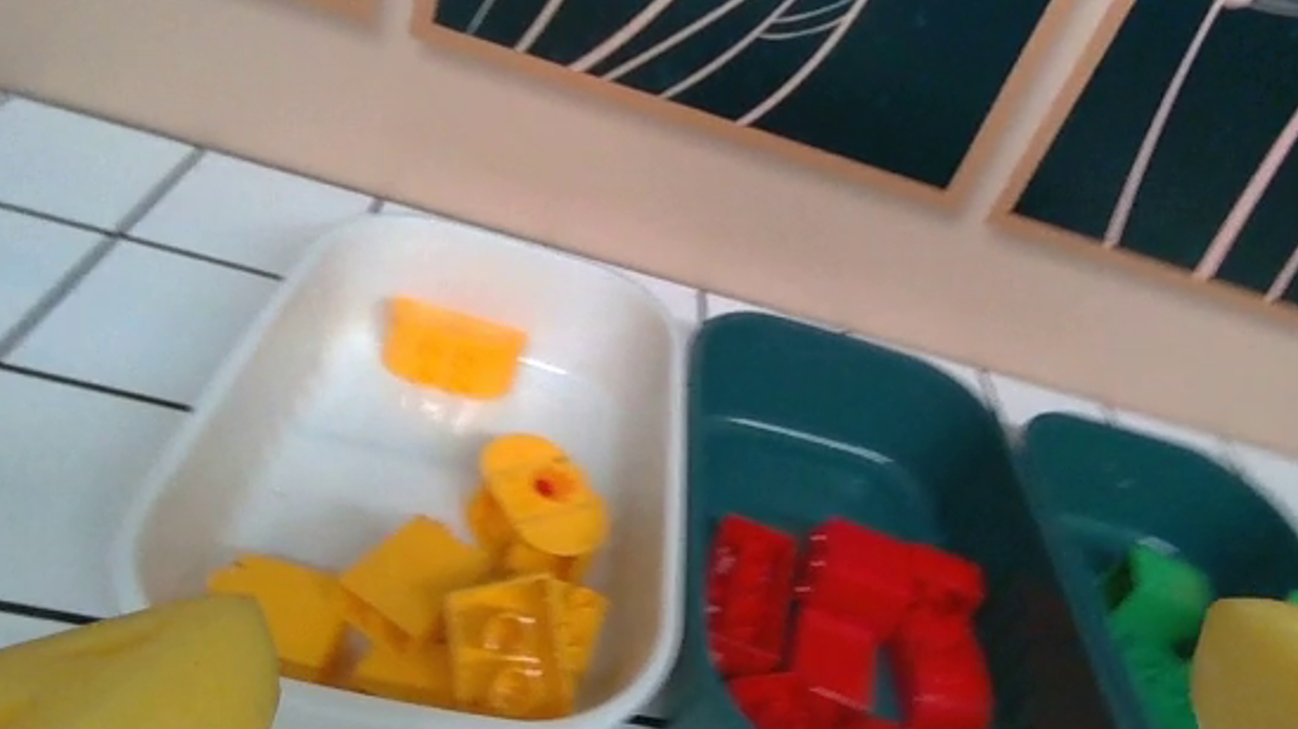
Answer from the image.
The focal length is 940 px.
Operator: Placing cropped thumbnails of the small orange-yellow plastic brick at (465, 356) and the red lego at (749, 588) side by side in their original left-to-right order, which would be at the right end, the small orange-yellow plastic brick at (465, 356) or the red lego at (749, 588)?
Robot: The red lego
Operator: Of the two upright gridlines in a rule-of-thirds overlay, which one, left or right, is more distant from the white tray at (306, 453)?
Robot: Right
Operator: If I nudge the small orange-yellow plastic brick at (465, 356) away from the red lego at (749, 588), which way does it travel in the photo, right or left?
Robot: Left
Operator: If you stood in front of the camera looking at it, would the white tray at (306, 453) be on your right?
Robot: Yes
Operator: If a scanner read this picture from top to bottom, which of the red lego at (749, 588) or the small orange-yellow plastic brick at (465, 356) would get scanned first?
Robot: The small orange-yellow plastic brick
